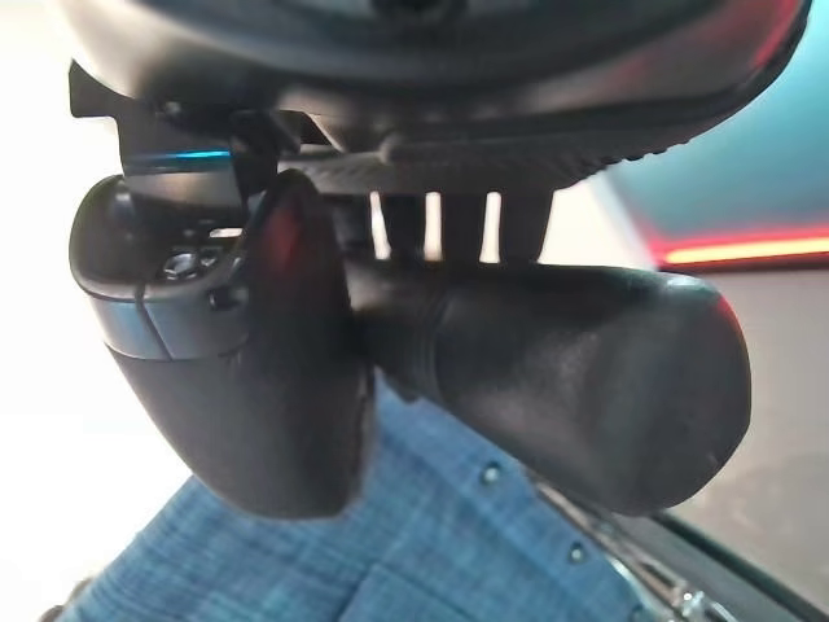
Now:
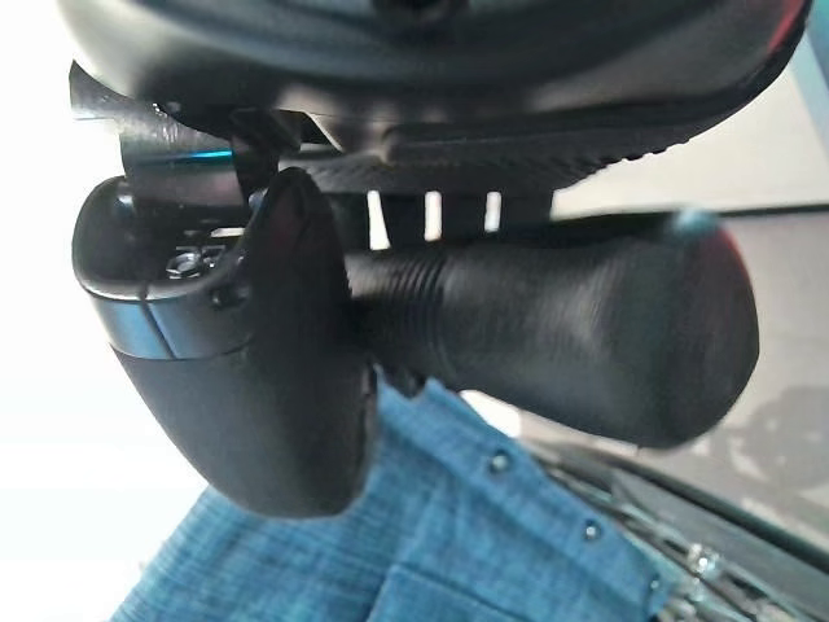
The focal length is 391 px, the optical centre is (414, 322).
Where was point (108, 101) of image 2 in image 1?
moved
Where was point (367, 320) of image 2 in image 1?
moved
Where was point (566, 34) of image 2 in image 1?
on the gripper
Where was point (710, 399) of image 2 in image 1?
on the gripper
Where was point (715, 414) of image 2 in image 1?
on the gripper
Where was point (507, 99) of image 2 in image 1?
on the gripper
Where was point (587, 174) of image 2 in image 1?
on the gripper
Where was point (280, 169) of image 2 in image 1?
on the gripper
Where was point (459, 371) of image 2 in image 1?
on the gripper
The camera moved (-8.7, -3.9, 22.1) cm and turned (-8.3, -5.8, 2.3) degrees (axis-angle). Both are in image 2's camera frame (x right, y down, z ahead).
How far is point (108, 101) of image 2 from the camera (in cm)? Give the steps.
In image 1: it moved, so can't triangulate
Depth ~ 5.4 cm
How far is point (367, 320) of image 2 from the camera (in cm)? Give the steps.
In image 1: it moved, so can't triangulate
Depth ~ 8.7 cm
